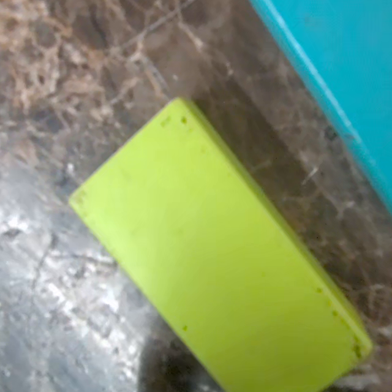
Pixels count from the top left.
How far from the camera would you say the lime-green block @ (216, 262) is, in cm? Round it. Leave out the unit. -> 8
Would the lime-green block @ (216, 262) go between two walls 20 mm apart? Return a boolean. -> false
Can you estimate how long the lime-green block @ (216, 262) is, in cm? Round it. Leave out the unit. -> 6
